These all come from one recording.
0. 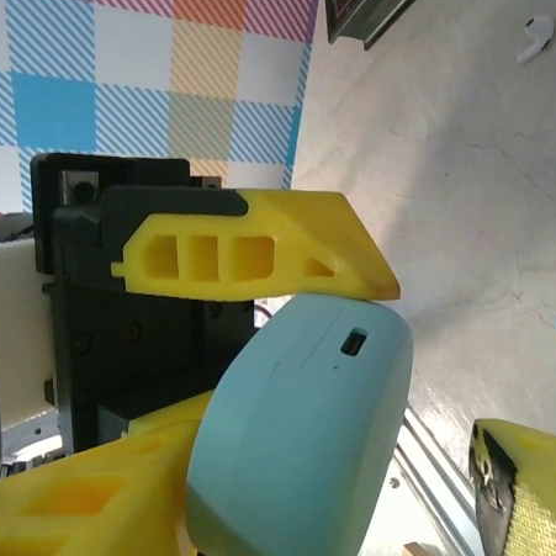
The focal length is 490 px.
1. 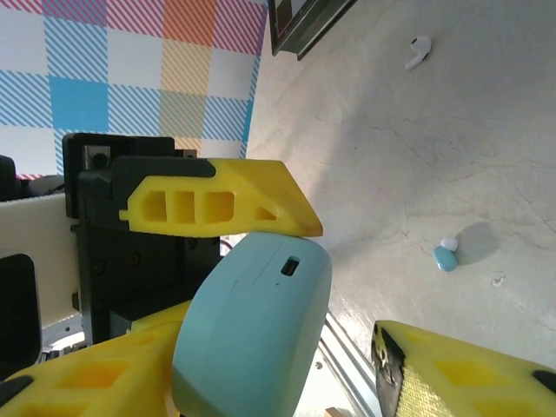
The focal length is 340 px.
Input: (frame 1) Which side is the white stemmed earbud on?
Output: Right
